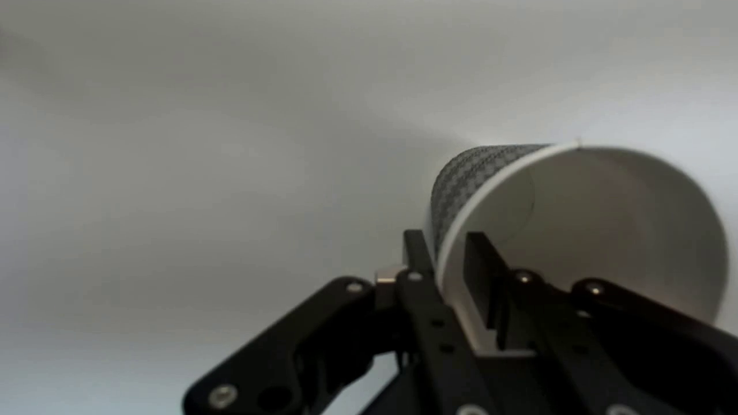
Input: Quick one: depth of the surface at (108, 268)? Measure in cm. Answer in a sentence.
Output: I'd estimate 26.8 cm.
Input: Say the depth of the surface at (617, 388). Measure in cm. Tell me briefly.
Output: Around 7.5 cm.
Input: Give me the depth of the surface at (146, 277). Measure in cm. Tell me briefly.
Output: Looks like 26.9 cm.
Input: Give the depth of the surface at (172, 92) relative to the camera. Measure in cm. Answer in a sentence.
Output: It's roughly 23.7 cm from the lens.
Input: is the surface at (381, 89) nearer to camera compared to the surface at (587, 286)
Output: No.
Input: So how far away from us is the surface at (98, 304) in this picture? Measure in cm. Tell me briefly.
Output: Approximately 27.5 cm.
